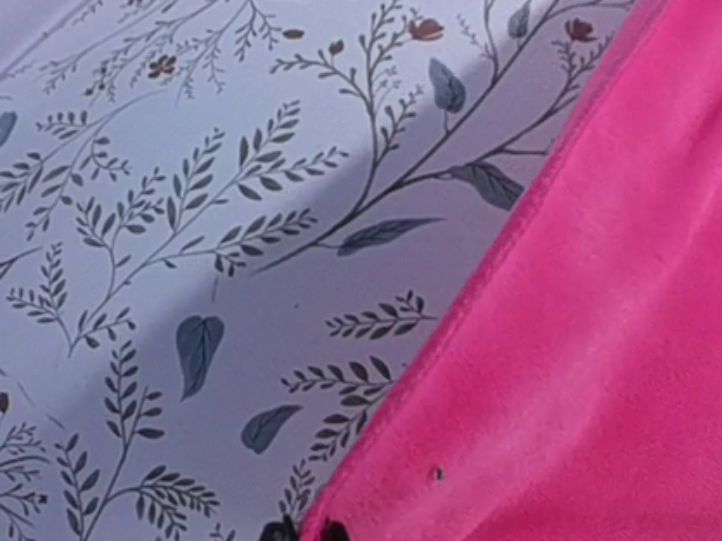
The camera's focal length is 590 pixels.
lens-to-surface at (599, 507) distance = 17.0 cm
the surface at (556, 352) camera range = 17.8 cm
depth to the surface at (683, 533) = 16.4 cm
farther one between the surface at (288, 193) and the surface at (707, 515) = The surface at (288, 193)
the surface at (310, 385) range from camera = 20.2 cm
